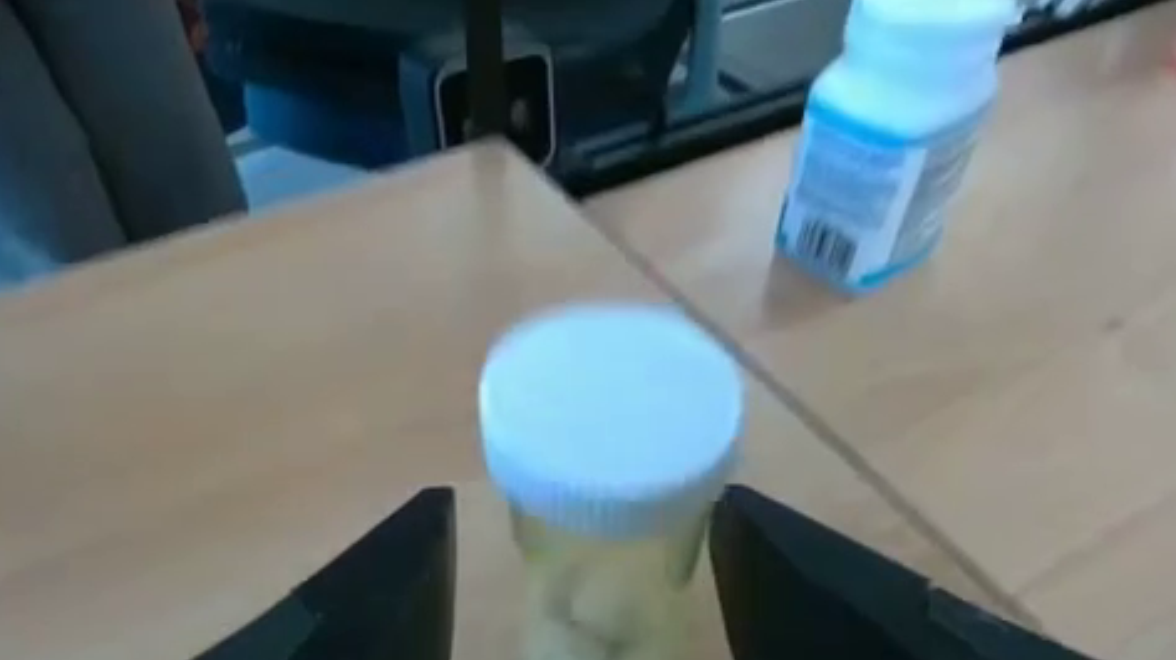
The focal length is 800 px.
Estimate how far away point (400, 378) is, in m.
0.17
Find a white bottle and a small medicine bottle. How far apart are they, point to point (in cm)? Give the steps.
White bottle: pixel (904, 93), depth ≈ 21.0 cm
Small medicine bottle: pixel (611, 400), depth ≈ 8.4 cm
Gap in the image plane ≈ 12.1 cm
Depth gap = 21.0 − 8.4 = 12.6 cm
Total distance = √(gap in the image plane² + depth gap²) = √(12.1² + 12.6²) = 17.5 cm
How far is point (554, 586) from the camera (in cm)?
9.6
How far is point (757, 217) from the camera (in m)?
0.28
